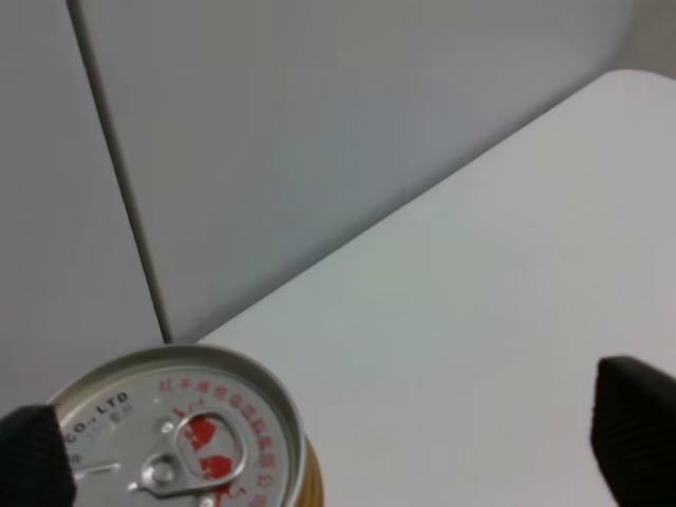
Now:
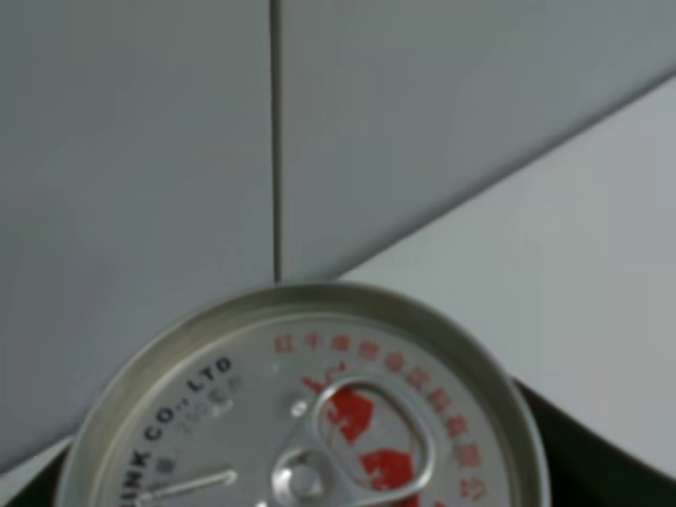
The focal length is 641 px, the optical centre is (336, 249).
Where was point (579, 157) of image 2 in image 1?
[461, 184]
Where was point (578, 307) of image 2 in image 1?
[477, 316]
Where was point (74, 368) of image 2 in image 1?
out of view
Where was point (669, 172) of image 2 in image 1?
[549, 187]
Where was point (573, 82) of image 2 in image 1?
[435, 108]
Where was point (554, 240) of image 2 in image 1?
[445, 258]
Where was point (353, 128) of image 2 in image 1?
[196, 134]
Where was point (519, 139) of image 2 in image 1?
[395, 169]
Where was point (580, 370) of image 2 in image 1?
[487, 376]
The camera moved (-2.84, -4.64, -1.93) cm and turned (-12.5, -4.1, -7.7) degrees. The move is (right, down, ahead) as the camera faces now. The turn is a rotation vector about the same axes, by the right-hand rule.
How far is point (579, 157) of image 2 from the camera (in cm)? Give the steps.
In image 1: (461, 184)
Lens distortion: small
Corrected for the turn = (461, 184) rotated by (12.5, 4.1, 7.7) degrees = (534, 57)
Parallax in y = 57 - 157 = -100 px
Pixels from centre = 57 - 249 = -192 px
Depth = (focal length · move down - pixels from centre · move ahead) / parallax = (641 · (-4.64) - (-192) · (-1.93)) / (-100) = (-2974.24 - 370.56) / (-100) = -3344.8 / (-100) = 33.4 cm
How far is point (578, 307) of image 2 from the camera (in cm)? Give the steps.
In image 1: (477, 316)
Lens distortion: small
Corrected for the turn = (477, 316) rotated by (12.5, 4.1, 7.7) degrees = (525, 198)
Parallax in y = 198 - 307 = -109 px
Pixels from centre = 198 - 249 = -51 px
Depth = (focal length · move down - pixels from centre · move ahead) / parallax = (641 · (-4.64) - (-51) · (-1.93)) / (-109) = (-2974.24 - 98.43) / (-109) = -3072.67 / (-109) = 28.2 cm
